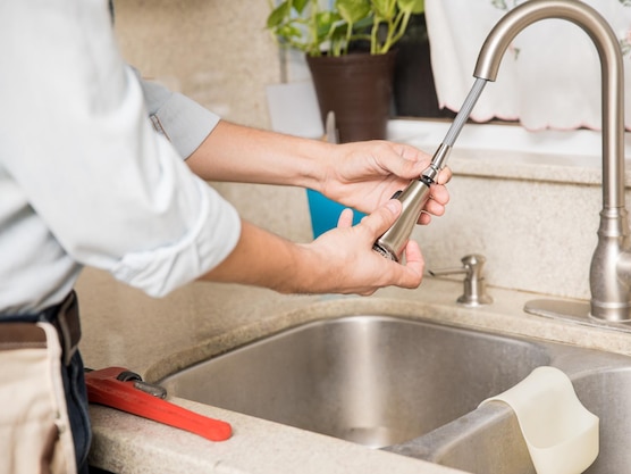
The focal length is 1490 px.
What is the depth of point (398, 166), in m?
1.733
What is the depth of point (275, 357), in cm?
195.9
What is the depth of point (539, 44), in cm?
199.6
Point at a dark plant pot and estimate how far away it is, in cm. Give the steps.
Pixel: (355, 92)
Edges: (338, 57), (377, 139)
Size in the image = sqrt((377 - 338)^2 + (139 - 57)^2) = 91 px
Actual size: about 13.4 cm
Distance = focal length * actual size / size in the image = 1490 * 13.4 / 91 = 219.4 cm
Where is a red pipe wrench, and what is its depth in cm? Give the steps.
Pixel: (149, 404)
Edges: (85, 376), (229, 437)
Size in the image = sqrt((229 - 85)^2 + (437 - 376)^2) = 156 px
Actual size: about 16.4 cm
Distance = focal length * actual size / size in the image = 1490 * 16.4 / 156 = 156.6 cm
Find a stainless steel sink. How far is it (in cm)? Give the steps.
Pixel: (362, 377)
Edges: (165, 384), (546, 360)
Size in the image = sqrt((546 - 165)^2 + (384 - 360)^2) = 382 px
Actual size: about 51.0 cm
Distance = focal length * actual size / size in the image = 1490 * 51.0 / 382 = 198.9 cm
